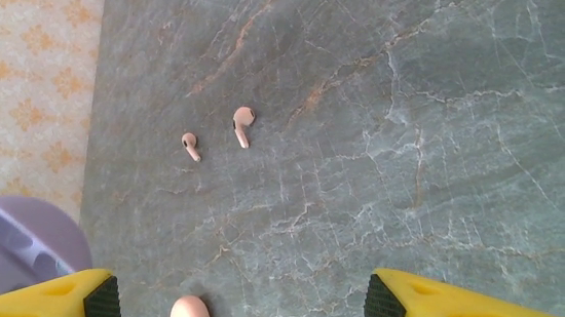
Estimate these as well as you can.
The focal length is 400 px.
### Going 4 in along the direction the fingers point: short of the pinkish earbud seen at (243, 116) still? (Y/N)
Y

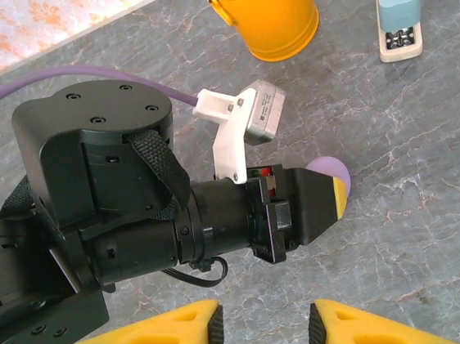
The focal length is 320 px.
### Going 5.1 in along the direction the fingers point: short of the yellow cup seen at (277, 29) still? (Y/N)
Y

